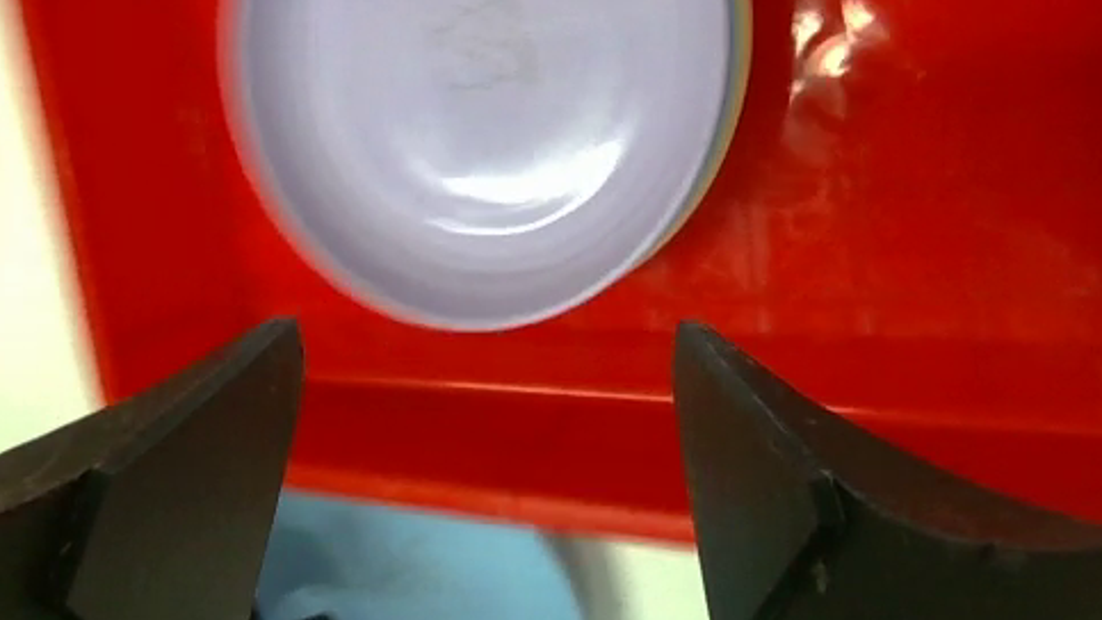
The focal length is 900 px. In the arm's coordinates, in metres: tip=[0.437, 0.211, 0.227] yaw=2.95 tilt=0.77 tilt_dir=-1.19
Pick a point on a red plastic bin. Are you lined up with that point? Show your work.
Red plastic bin: pixel (961, 226)
Where the gripper would land if lowered vertically: (766, 158)
Gap right in the picture: about 0.066 m
Gap up in the picture: about -0.019 m
Picture right, in the arm's axes = (cos(yaw), sin(yaw)) = (cos(2.95), sin(2.95)) = (-0.982, 0.190)
Picture up, in the arm's axes = (-sin(yaw), cos(yaw)) = (-0.190, -0.982)
Move = gap right * picture right + gap up * picture up = 0.066 * (-0.982, 0.190) + (-0.019) * (-0.190, -0.982) = (-0.061, 0.031) m
Target = tip + move = (0.437, 0.211) + (-0.061, 0.031) = (0.376, 0.242) m
Length of the move = sqrt((-0.061)^2 + 0.031^2) = 0.068 m
Lined up (within 0.02 m)? 0.068 >= 0.02, so no
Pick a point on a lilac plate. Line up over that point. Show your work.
Lilac plate: pixel (484, 3)
Where the gripper would land if lowered vertically: (766, 158)
Gap right in the picture: about -0.092 m
Gap up in the picture: about 0.054 m
Picture right, in the arm's axes = (cos(yaw), sin(yaw)) = (cos(2.95), sin(2.95)) = (-0.982, 0.190)
Picture up, in the arm's axes = (-sin(yaw), cos(yaw)) = (-0.190, -0.982)
Move = gap right * picture right + gap up * picture up = -0.092 * (-0.982, 0.190) + 0.054 * (-0.190, -0.982) = (0.080, -0.071) m
Target = tip + move = (0.437, 0.211) + (0.080, -0.071) = (0.517, 0.140) m
Length of the move = sqrt(0.080^2 + (-0.071)^2) = 0.107 m
Lined up to begin with (within 0.02 m)? 0.107 >= 0.02, so no
